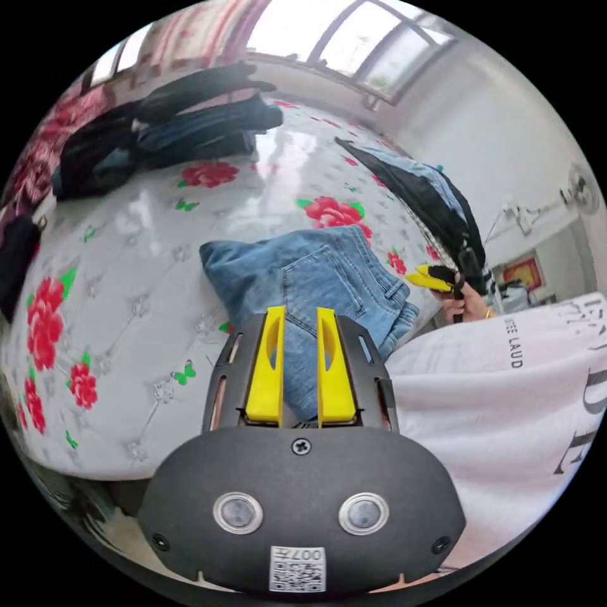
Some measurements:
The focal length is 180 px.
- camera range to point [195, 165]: 259 millimetres
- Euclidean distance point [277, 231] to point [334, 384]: 262 millimetres
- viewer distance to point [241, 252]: 214 millimetres
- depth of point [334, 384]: 72 millimetres
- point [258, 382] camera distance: 71 millimetres
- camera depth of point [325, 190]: 373 millimetres
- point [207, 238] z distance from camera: 228 millimetres
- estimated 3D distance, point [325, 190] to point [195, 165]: 305 millimetres
